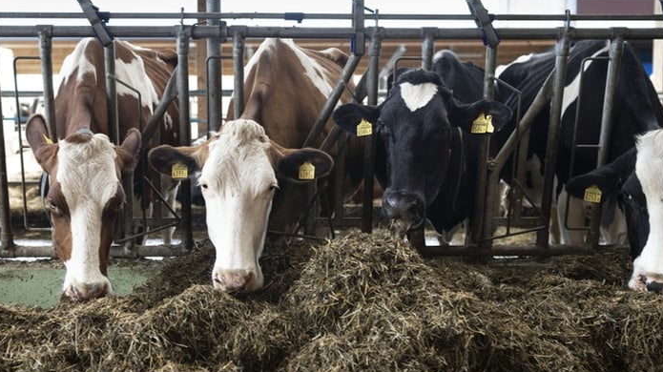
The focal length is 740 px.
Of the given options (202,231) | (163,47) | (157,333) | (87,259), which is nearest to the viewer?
(157,333)

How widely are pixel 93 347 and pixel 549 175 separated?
3.25 m

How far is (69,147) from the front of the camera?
4.11m

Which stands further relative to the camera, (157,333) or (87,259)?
(87,259)

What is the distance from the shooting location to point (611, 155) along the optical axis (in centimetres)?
509

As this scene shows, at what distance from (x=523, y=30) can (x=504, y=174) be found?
67.1 inches

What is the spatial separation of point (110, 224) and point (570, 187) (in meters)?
2.80

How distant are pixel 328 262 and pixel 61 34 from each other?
2.54 meters

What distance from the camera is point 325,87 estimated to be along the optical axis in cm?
596

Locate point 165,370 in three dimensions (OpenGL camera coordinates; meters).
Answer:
(-0.61, -0.68, -2.71)

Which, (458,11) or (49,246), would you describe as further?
(458,11)

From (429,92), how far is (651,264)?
169cm

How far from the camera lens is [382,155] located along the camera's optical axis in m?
5.40

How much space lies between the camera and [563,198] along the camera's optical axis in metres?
5.68

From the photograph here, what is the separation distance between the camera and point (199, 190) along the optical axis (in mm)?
4772

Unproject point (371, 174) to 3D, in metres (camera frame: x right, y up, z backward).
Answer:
(0.27, 0.08, -5.06)

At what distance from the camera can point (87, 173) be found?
13.2 feet

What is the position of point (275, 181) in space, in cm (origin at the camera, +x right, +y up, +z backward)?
(-31, 2, -405)

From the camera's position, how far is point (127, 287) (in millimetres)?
4730

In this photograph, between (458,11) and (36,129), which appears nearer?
(36,129)

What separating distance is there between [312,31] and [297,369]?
2.56 meters

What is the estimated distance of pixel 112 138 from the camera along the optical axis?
193 inches

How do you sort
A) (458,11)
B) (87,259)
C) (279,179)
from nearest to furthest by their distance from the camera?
(87,259) → (279,179) → (458,11)
